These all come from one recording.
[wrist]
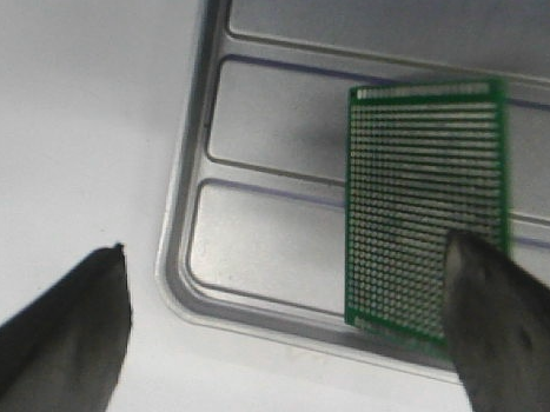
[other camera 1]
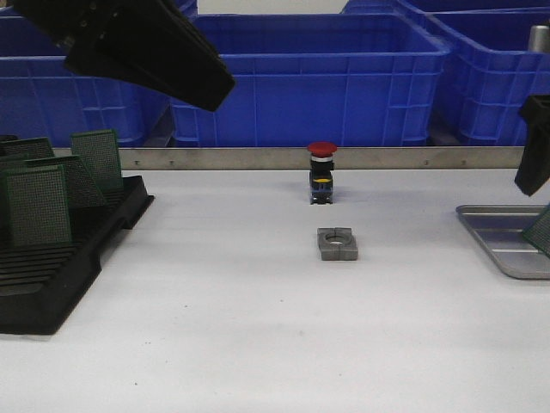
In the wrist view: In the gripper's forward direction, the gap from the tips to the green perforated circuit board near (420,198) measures 6.4 centimeters.
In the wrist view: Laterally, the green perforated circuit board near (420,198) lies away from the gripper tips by 4.4 centimeters to the right.
